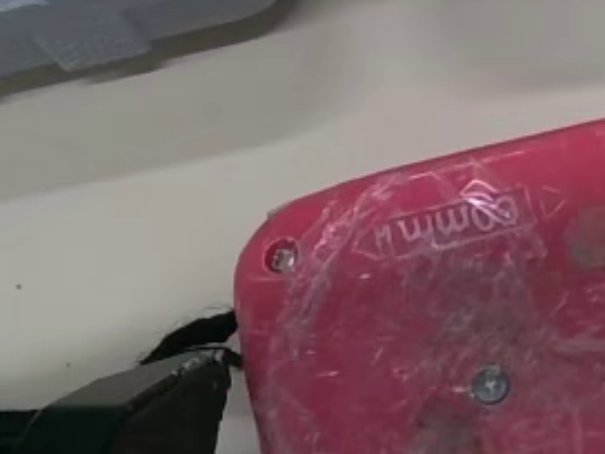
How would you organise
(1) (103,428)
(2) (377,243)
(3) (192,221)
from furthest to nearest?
(3) (192,221) → (2) (377,243) → (1) (103,428)

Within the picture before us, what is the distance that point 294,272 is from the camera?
10.2 centimetres

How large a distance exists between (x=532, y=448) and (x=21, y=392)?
6.9 centimetres

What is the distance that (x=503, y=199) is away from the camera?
0.100 metres

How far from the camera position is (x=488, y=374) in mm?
94

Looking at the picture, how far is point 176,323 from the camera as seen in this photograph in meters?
0.120

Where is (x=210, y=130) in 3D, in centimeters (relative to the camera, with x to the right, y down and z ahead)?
(-1.3, -1.4, 13.0)

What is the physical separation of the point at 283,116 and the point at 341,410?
4.9 centimetres

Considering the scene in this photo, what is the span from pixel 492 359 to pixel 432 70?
0.050 m

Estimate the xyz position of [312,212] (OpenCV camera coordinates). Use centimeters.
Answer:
(0.1, -0.2, 10.5)

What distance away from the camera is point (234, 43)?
0.443ft

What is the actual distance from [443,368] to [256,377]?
0.022 m

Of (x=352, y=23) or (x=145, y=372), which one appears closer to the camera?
(x=145, y=372)

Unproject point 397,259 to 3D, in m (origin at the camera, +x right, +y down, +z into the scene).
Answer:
(0.011, 0.004, 0.100)

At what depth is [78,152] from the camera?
133 millimetres

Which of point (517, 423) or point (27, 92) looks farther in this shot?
point (27, 92)

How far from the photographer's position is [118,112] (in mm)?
134

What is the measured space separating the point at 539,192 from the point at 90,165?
0.066m

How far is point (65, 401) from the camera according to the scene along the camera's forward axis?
80 millimetres

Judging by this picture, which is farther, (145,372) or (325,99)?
(325,99)

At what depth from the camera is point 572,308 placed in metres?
0.095

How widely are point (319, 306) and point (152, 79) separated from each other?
5.2cm

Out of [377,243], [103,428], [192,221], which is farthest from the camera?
[192,221]
